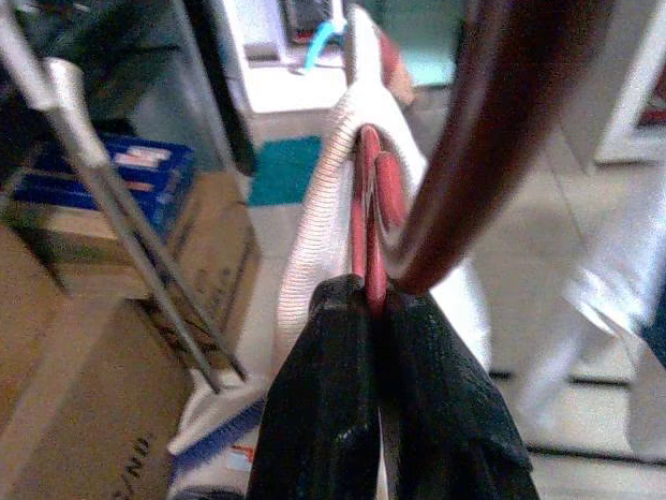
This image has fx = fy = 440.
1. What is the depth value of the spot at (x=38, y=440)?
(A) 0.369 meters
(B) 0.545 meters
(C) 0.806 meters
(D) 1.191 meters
B
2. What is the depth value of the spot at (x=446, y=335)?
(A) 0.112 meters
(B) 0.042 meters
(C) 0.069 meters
C
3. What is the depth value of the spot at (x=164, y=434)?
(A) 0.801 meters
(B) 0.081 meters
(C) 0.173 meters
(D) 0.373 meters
A
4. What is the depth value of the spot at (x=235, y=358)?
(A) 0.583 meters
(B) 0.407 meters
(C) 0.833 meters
C
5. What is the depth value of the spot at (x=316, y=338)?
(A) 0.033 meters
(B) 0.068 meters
B
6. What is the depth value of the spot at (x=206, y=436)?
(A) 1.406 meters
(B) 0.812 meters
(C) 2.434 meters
B
